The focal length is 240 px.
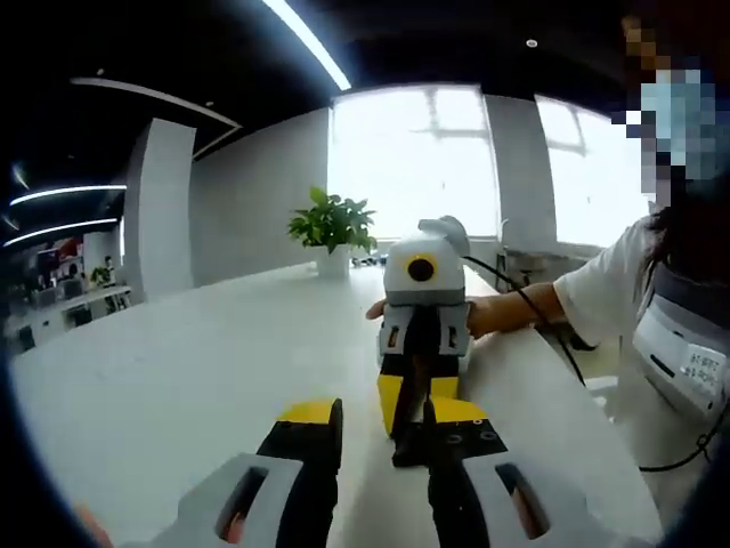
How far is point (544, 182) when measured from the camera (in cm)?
180.8

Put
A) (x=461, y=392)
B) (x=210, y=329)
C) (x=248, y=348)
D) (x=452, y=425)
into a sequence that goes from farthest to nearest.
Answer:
(x=210, y=329) → (x=248, y=348) → (x=461, y=392) → (x=452, y=425)

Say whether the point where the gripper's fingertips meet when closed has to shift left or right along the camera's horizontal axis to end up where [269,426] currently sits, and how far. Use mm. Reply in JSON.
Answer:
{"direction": "left", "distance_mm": 86}

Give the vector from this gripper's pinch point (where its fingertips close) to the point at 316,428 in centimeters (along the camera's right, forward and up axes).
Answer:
(-2.0, -4.6, -0.3)

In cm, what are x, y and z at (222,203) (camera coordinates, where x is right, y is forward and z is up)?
(-205.4, 263.7, 112.5)

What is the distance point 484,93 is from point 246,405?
2.966 meters

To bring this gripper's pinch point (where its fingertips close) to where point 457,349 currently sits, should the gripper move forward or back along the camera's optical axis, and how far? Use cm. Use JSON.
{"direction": "forward", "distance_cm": 7.3}

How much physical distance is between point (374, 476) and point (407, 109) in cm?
281.6

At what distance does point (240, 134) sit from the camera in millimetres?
2392

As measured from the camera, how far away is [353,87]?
6.575 feet

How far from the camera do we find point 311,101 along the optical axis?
213.0 centimetres

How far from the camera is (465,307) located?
0.765ft

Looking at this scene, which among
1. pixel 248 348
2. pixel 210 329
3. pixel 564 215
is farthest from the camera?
pixel 564 215

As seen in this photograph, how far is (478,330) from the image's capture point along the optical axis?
0.939 ft

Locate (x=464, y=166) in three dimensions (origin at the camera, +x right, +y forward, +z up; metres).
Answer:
(0.893, 2.086, 1.215)

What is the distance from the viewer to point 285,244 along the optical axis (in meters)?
2.535

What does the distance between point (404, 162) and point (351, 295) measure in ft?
6.794

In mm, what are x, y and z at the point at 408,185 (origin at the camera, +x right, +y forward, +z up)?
(333, 2256, 1021)

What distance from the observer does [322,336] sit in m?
0.363

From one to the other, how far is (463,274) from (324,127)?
2702mm

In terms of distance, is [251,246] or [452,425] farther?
[251,246]

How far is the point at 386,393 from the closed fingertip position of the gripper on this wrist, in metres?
0.065

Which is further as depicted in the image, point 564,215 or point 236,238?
point 236,238

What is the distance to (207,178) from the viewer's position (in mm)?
2641

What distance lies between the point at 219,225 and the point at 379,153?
227.5 centimetres

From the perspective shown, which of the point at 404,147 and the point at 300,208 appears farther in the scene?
the point at 300,208

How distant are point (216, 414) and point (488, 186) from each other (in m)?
2.561
